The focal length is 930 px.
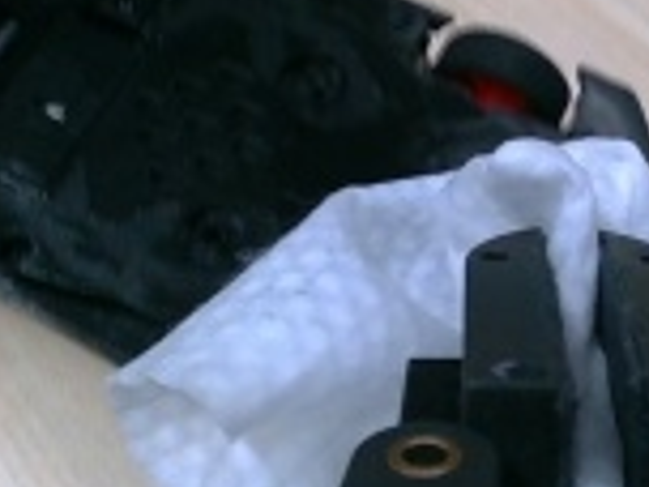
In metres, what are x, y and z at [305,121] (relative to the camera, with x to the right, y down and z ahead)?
(-0.002, -0.017, 0.134)

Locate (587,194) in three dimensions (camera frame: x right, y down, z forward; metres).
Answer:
(0.027, -0.005, 0.093)

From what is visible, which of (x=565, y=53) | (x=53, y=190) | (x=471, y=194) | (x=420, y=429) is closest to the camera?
(x=420, y=429)

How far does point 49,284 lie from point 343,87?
48 mm

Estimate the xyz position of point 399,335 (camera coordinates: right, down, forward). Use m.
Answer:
(0.008, 0.009, 0.096)

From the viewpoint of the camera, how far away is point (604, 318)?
0.091 m

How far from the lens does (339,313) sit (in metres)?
0.096

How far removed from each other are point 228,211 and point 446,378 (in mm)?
52

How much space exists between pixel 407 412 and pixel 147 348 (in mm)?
34

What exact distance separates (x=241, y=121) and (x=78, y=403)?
51 mm

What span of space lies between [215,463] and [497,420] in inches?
1.51

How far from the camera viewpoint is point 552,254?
9.4 centimetres

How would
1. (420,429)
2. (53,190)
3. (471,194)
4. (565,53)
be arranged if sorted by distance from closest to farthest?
(420,429) < (471,194) < (53,190) < (565,53)

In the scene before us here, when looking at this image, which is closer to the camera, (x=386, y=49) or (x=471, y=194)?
(x=471, y=194)

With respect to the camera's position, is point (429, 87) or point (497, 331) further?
point (429, 87)

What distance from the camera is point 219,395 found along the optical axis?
3.81 inches

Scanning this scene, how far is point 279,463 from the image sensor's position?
98mm

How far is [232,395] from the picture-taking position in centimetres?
9.6

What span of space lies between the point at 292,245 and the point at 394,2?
55mm

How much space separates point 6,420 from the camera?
0.491 ft

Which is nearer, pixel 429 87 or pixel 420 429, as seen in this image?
pixel 420 429

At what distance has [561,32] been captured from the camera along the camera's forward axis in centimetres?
17.9

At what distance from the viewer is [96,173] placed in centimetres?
13.4
